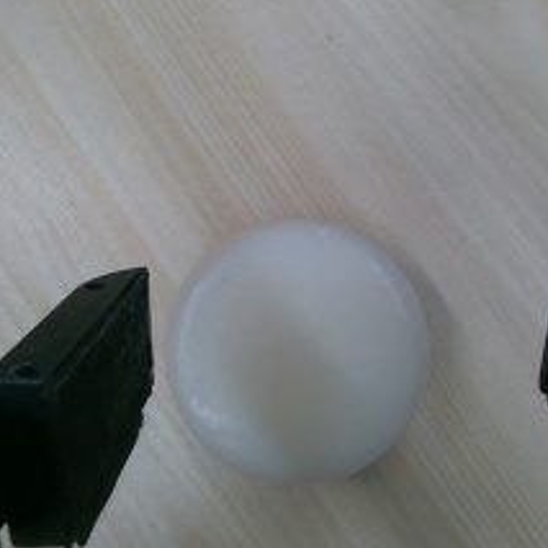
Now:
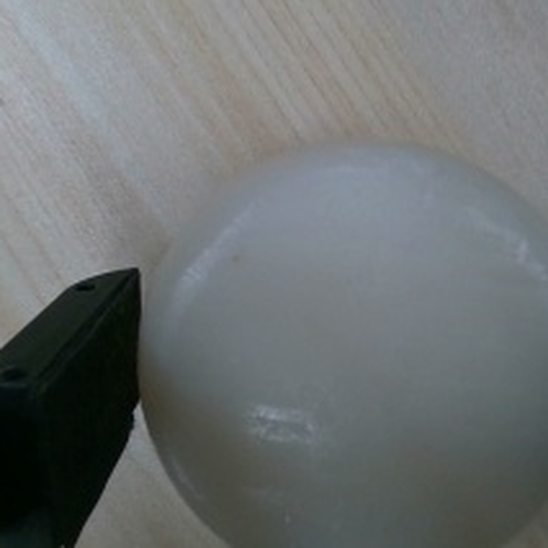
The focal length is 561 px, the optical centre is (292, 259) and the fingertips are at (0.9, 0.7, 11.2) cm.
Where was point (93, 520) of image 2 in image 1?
[122, 518]
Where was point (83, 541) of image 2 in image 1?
[116, 538]
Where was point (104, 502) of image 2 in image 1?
[123, 501]
